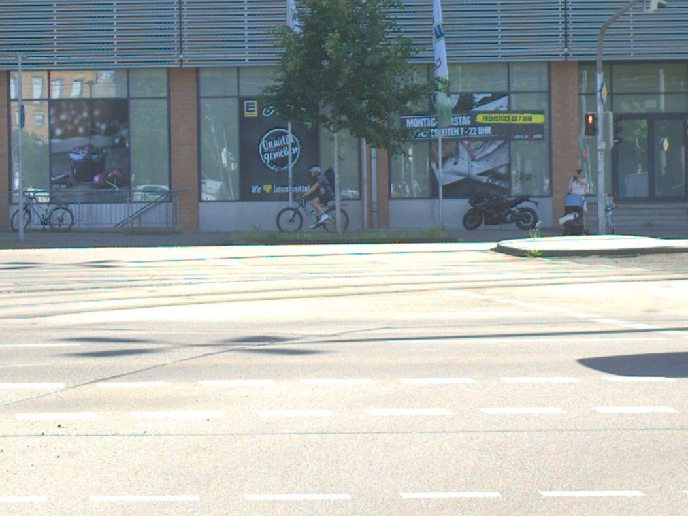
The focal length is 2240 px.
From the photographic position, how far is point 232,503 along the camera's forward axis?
400 inches

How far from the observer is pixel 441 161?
63.1 m

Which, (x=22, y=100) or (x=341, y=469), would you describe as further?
(x=22, y=100)

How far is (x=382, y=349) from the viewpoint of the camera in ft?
57.8

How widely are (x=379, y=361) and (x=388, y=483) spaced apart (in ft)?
18.5

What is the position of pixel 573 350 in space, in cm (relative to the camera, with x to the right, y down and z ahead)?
(181, 72, 1768)

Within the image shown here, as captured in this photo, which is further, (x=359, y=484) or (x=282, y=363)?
(x=282, y=363)

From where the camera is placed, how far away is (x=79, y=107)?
6305 centimetres

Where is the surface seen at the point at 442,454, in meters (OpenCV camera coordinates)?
(0.51, 1.03, 11.82)

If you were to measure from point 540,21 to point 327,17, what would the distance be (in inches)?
416

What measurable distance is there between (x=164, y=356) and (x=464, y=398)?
11.2ft

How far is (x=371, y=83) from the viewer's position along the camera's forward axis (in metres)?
54.9

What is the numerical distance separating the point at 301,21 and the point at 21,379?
1867 inches

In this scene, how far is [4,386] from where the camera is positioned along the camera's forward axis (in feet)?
48.5

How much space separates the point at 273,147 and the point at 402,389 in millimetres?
48494

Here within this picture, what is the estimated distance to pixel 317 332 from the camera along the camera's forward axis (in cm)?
1944

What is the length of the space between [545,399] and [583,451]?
2.32m

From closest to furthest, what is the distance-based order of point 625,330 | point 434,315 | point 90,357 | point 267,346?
point 90,357 < point 267,346 < point 625,330 < point 434,315

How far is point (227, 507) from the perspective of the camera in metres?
10.0

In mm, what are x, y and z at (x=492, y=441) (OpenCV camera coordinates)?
(812, 998, 12308)

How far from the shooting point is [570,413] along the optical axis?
13.5m

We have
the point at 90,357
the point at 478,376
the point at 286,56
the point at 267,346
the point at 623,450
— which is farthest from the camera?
the point at 286,56

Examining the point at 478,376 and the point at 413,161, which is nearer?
the point at 478,376
